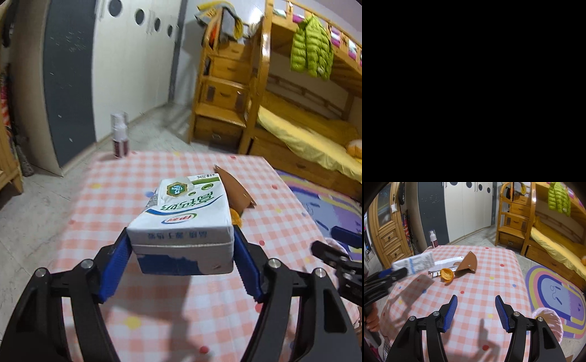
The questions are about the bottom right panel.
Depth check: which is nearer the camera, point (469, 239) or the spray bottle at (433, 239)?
Between point (469, 239) and the spray bottle at (433, 239), the one closer to the camera is the spray bottle at (433, 239).
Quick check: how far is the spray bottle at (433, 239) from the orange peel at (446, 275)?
A string stretched from the spray bottle at (433, 239) to the orange peel at (446, 275) would measure 254 millimetres.
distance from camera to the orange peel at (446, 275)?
The orange peel at (446, 275) is at a depth of 227 millimetres.
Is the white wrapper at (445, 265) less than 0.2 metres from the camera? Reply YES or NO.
NO
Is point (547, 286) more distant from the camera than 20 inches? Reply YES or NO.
YES
